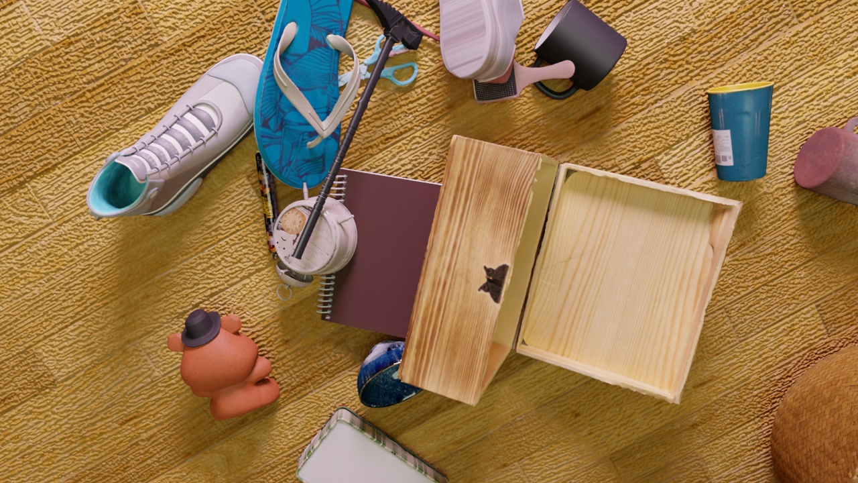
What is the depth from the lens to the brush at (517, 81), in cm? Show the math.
Opposite edges: (474, 95), (571, 60)
True size across the view: about 13.0 cm
Size in the image = sqrt((571 - 474)^2 + (95 - 60)^2) = 103 px
Focal length: about 620 px
Distance from the camera = focal length * true size / size in the image = 620 * 13.0 / 103 = 78.3 cm
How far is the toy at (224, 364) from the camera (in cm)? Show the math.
Opposite edges: (189, 314), (255, 409)
True size across the view: about 15.5 cm
Size in the image = sqrt((255 - 189)^2 + (409 - 314)^2) = 116 px
Distance from the camera = focal length * true size / size in the image = 620 * 15.5 / 116 = 82.8 cm
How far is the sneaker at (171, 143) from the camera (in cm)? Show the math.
Opposite edges: (90, 214), (263, 64)
True size across the view: about 27.1 cm
Size in the image = sqrt((263 - 90)^2 + (214 - 64)^2) = 229 px
Distance from the camera = focal length * true size / size in the image = 620 * 27.1 / 229 = 73.4 cm
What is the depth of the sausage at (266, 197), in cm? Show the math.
Opposite edges: (259, 152), (274, 257)
True size across the view: about 14.1 cm
Size in the image = sqrt((274 - 259)^2 + (257 - 152)^2) = 106 px
Distance from the camera = focal length * true size / size in the image = 620 * 14.1 / 106 = 82.5 cm
